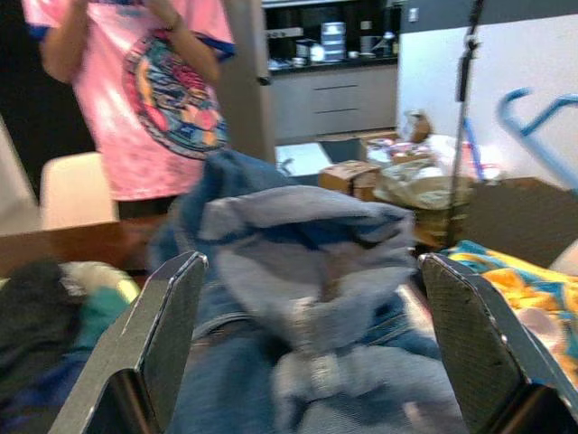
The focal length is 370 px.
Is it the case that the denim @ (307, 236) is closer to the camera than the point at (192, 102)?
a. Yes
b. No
a.
